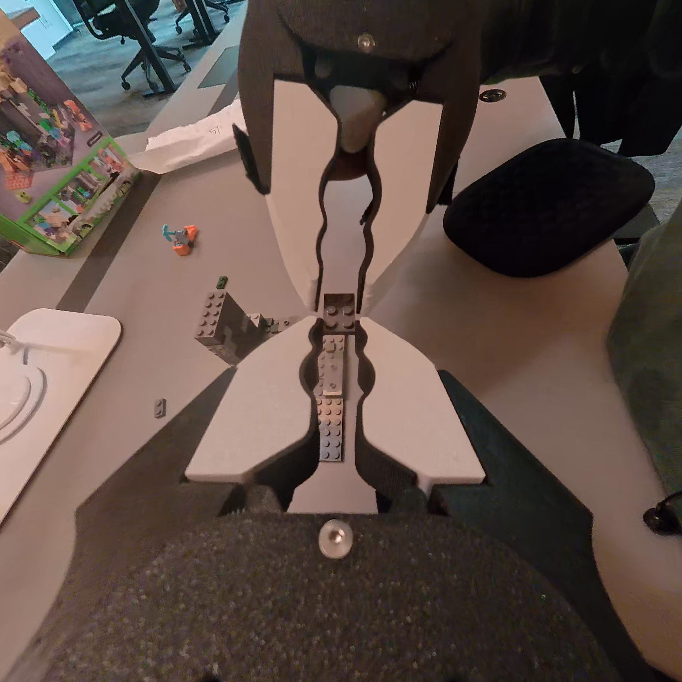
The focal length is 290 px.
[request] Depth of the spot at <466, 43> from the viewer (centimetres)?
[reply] 11.1 centimetres
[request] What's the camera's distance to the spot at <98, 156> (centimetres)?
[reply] 42.0 centimetres
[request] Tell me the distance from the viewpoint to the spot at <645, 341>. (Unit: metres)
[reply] 0.190 metres
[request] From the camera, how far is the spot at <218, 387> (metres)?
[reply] 0.085 metres
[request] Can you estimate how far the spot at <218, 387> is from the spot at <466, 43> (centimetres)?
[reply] 15.7 centimetres
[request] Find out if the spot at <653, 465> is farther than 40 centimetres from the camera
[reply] No
